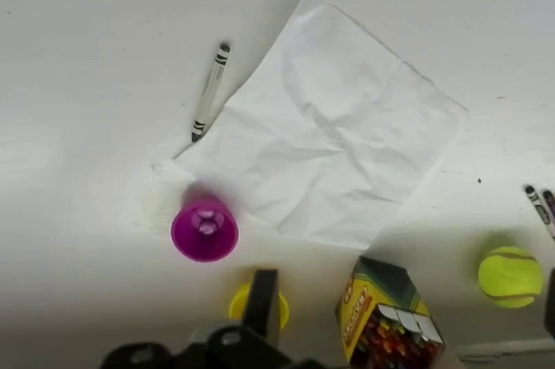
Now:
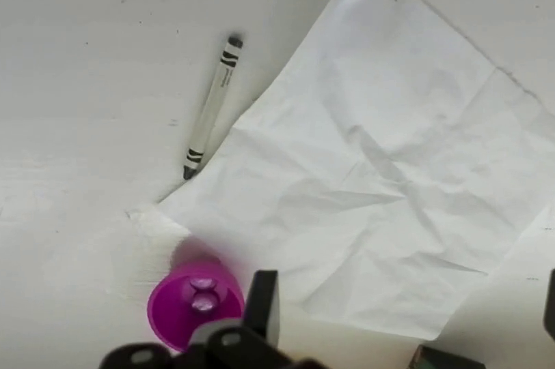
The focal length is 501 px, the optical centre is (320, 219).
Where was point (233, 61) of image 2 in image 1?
[224, 61]
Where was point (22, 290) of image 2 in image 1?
[79, 221]
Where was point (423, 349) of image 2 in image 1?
[362, 259]
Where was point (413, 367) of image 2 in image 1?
[355, 271]
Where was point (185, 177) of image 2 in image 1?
[193, 140]
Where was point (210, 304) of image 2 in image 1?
[212, 229]
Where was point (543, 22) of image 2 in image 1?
[431, 31]
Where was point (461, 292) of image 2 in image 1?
[386, 217]
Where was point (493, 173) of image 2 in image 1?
[403, 133]
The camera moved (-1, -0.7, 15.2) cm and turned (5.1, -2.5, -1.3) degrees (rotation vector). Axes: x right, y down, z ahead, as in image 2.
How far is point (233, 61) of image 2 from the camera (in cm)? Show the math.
Same point in image 1: (224, 61)
Lens distortion: small
Corrected for the turn = (224, 61) rotated by (-5.1, 2.5, 1.3) degrees = (251, 108)
Parallax in y = 108 − 61 = 47 px
Pixels from centre = 108 − 219 = -111 px
Depth = (focal length × move down − pixels from centre × move ahead) ÷ parallax = (501 × (-0.7) − (-111) × 15.2) ÷ 47 = (-350.7 − (-1687.2)) ÷ 47 = 1336.5 ÷ 47 = 28.4 cm
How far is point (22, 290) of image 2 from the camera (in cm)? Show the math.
Same point in image 1: (79, 221)
Lens distortion: small
Corrected for the turn = (79, 221) rotated by (-5.1, 2.5, 1.3) degrees = (104, 260)
Parallax in x = 104 − 22 = 82 px
Pixels from centre = 104 − 320 = -216 px
Depth = (focal length × move right − pixels from centre × move ahead) ÷ parallax = (501 × (-1) − (-216) × 15.2) ÷ 82 = (-501 − (-3283.2)) ÷ 82 = 2782.2 ÷ 82 = 33.9 cm
